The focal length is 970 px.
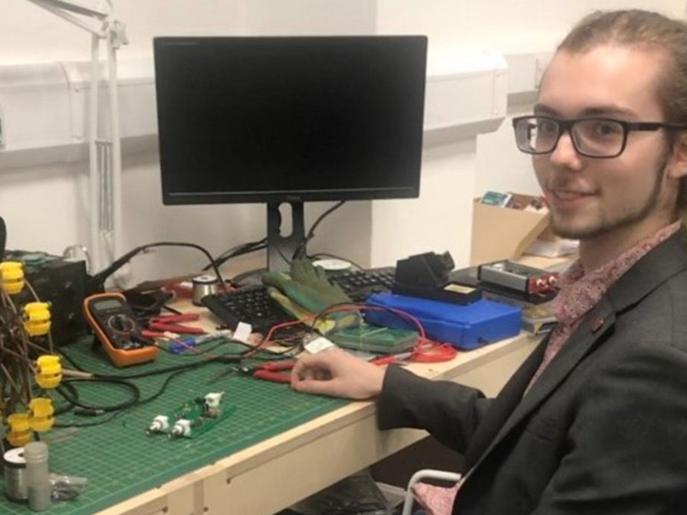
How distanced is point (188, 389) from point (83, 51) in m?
0.86

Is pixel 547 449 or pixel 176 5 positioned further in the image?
pixel 176 5

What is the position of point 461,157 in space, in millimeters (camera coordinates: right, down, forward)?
(313, -265, 2550)

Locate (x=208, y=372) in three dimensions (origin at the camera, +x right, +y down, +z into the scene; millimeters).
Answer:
(-227, 194, 1626)

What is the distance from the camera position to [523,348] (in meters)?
1.88

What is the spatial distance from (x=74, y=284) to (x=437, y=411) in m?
0.68

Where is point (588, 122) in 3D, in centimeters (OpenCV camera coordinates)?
(32, -18, 126)

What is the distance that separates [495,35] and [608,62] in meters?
1.57

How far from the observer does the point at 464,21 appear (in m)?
2.55

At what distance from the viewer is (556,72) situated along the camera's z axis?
1303 millimetres

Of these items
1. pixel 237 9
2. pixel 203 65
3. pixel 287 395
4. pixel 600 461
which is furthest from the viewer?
pixel 237 9

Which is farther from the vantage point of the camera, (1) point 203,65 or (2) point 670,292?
(1) point 203,65

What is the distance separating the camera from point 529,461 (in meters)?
1.27

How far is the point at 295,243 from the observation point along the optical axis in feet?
7.03

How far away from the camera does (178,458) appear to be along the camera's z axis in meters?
1.30

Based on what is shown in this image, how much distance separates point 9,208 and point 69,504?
917 mm

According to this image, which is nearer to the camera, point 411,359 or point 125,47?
point 411,359

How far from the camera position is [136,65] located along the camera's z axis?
83.0 inches

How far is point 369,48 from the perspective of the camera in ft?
6.64

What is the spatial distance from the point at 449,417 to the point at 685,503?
0.48 m

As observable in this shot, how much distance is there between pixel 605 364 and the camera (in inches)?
46.6

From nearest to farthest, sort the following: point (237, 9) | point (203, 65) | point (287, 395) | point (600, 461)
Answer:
point (600, 461) < point (287, 395) < point (203, 65) < point (237, 9)

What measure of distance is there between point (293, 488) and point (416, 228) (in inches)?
44.3
